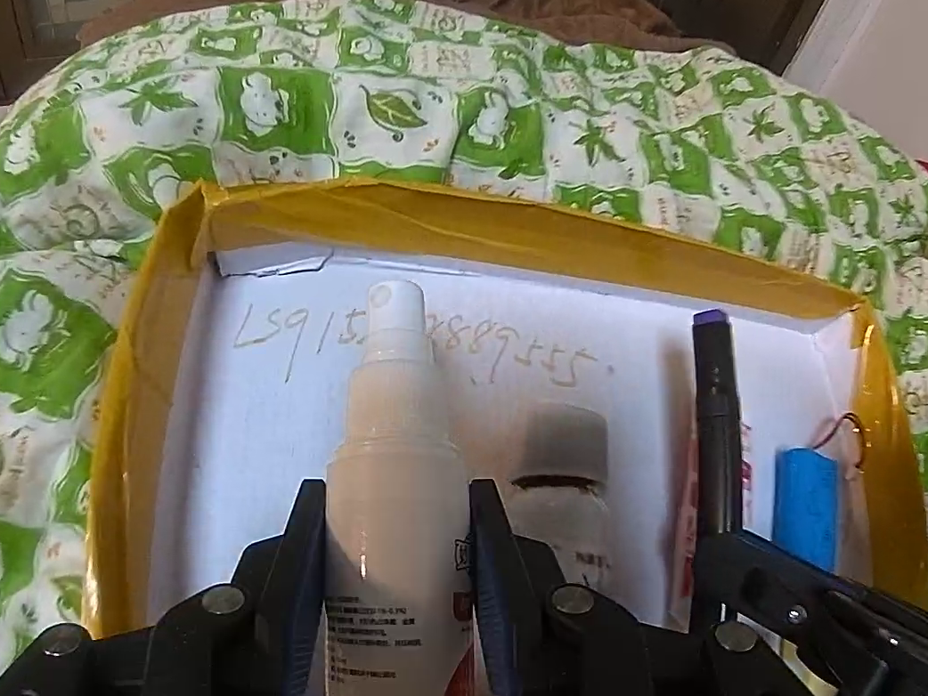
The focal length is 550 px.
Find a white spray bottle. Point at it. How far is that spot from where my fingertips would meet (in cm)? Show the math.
Where the fingertips would meet: at (395, 497), depth ≈ 13.1 cm
White spray bottle: at (395, 568), depth ≈ 9.1 cm
Forward = object depth − fingertip depth = 9.1 − 13.1 = -4.0 cm
Right of the fingertips ≈ 0.0 cm
Down from the fingertips ≈ 0.2 cm
Distance = √(forward² + right² + down²) = √((-4.0)² + 0.0² + 0.2²) = 4.0 cm
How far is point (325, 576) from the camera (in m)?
0.097
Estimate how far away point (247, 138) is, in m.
0.177
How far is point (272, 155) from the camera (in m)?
0.184
